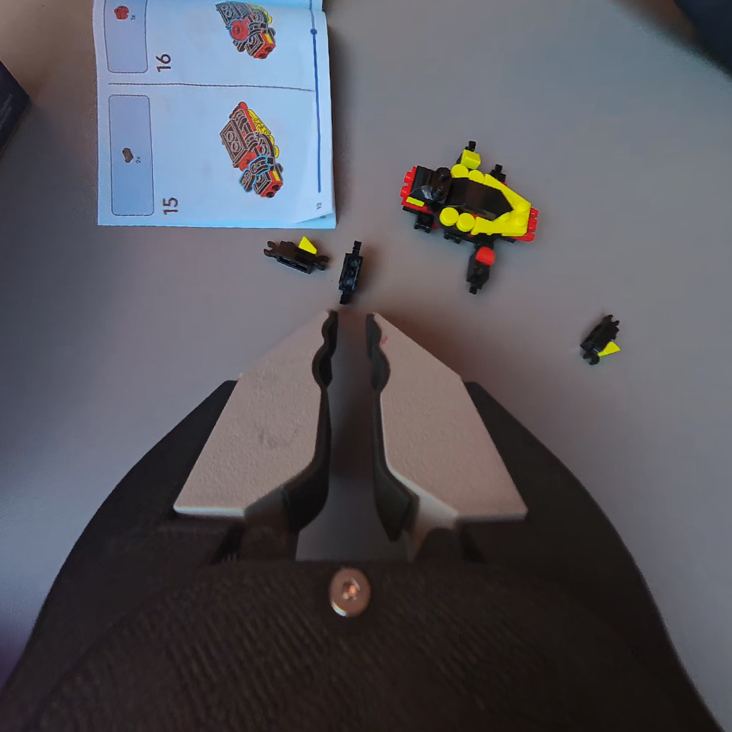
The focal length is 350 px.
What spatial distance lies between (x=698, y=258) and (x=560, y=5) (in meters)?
0.18

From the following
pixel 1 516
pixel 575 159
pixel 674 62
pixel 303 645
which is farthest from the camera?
pixel 674 62

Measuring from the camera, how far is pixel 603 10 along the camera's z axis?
0.22 metres

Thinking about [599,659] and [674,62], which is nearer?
[599,659]

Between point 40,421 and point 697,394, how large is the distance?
0.29 metres

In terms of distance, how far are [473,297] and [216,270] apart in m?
0.12

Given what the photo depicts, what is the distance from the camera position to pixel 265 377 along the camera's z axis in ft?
0.31

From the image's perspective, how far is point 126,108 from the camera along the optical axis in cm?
14.3

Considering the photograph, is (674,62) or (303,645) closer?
(303,645)

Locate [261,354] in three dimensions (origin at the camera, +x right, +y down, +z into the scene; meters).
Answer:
(-0.045, -0.006, 0.148)

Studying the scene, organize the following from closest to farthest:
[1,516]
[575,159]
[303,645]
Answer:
[303,645]
[1,516]
[575,159]

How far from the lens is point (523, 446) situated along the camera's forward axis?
0.08 meters

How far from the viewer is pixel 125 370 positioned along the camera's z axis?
0.14 metres

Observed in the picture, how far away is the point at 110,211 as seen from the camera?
5.62 inches

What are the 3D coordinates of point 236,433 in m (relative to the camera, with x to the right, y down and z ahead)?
(-0.029, 0.015, 0.079)

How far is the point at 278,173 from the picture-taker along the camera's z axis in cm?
15.4

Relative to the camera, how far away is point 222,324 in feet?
0.48

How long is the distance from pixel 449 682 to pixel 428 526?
26mm

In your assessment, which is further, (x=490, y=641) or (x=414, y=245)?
(x=414, y=245)

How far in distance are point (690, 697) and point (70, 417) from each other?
175 millimetres

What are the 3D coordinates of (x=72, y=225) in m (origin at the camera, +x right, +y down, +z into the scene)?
(-0.125, -0.060, 0.141)

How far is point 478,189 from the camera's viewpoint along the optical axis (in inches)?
6.07

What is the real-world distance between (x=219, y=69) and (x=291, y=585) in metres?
0.20
